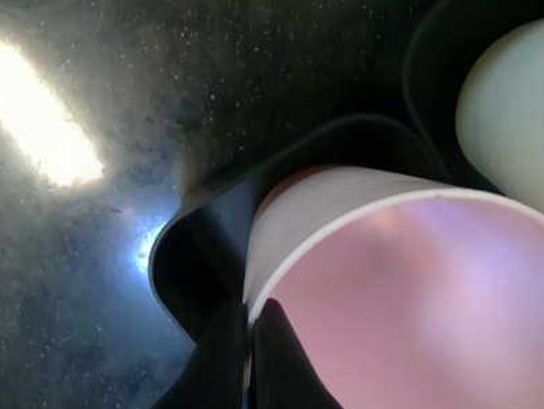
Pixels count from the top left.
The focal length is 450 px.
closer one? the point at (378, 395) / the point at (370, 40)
The point at (378, 395)
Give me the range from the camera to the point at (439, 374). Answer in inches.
5.3 in
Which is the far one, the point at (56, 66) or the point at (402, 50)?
The point at (402, 50)
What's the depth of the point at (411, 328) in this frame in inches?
5.8 in
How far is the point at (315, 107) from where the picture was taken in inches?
6.6 in
